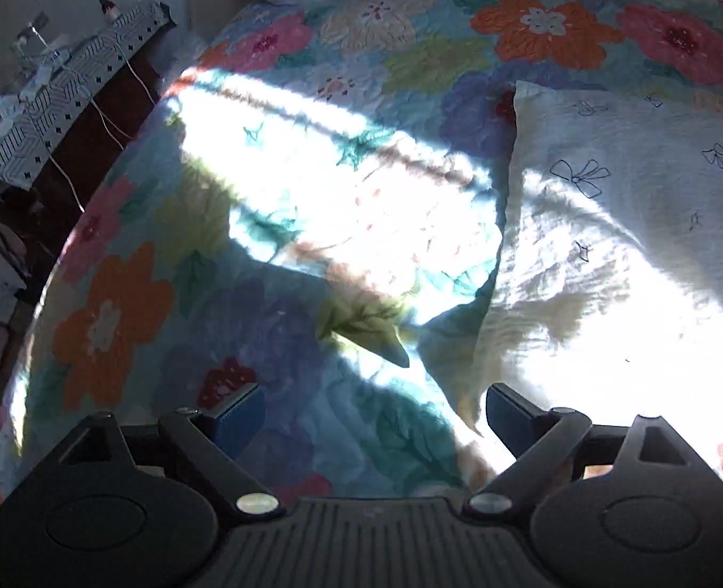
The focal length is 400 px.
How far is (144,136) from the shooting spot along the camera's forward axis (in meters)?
0.503

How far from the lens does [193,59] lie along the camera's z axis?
2.051ft

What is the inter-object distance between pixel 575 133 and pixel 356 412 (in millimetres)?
237

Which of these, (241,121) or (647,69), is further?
(241,121)

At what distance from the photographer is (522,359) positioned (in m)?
0.195

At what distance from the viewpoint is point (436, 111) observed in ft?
1.088

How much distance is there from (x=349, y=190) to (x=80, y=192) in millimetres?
921

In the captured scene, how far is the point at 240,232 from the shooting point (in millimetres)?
332

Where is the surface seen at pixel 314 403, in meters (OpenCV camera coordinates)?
(-0.028, 0.066, 0.231)

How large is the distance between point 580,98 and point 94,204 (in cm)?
59.7

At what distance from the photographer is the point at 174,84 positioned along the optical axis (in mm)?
568

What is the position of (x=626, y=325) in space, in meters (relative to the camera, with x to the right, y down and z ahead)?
(0.143, 0.017, 0.179)

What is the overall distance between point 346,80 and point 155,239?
10.68 inches

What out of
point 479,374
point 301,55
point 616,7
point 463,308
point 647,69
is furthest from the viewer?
point 301,55

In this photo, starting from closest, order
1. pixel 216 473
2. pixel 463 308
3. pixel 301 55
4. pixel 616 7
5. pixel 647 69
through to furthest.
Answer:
pixel 216 473, pixel 463 308, pixel 647 69, pixel 616 7, pixel 301 55

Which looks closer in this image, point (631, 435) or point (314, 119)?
point (631, 435)

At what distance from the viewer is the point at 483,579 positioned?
42 millimetres

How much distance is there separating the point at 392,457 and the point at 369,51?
0.437m

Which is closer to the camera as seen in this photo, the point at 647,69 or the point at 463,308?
the point at 463,308

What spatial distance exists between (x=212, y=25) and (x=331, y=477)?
0.949 metres

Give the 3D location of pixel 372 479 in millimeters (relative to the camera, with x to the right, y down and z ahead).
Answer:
(6, 102, 202)

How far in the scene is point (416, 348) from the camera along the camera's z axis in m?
0.225

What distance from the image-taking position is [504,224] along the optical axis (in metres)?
0.249
